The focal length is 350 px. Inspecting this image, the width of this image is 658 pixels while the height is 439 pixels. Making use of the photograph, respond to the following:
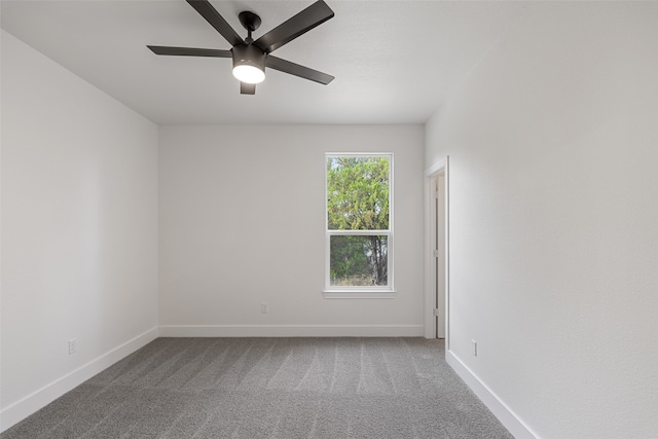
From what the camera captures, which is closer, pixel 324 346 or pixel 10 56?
pixel 10 56

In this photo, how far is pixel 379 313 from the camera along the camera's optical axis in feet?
14.1

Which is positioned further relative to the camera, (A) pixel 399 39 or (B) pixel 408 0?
(A) pixel 399 39

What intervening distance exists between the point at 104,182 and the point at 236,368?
220 cm

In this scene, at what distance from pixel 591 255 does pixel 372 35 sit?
1797 mm

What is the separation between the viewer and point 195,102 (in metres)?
3.55

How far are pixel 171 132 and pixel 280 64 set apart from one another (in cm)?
277

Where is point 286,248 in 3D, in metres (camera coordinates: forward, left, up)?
(4.33, 0.53, -0.36)

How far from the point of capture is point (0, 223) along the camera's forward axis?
2273mm

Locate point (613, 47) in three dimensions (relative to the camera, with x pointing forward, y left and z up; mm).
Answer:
(1436, -1177, 711)

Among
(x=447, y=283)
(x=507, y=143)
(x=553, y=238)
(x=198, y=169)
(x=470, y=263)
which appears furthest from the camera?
(x=198, y=169)

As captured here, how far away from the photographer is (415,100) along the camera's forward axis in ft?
11.4

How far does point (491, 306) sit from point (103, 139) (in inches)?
146

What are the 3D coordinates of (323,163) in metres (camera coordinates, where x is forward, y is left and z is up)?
(4.33, 0.07, 0.69)

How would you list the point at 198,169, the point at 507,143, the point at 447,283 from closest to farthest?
the point at 507,143, the point at 447,283, the point at 198,169

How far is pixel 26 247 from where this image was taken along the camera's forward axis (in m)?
2.46

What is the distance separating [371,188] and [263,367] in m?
2.43

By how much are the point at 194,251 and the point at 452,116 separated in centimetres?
333

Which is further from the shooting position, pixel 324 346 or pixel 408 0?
pixel 324 346

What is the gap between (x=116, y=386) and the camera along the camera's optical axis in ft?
9.65

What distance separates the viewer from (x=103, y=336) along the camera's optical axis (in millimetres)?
3311

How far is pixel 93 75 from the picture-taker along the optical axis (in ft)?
9.66

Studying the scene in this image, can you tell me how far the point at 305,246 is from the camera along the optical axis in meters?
4.32
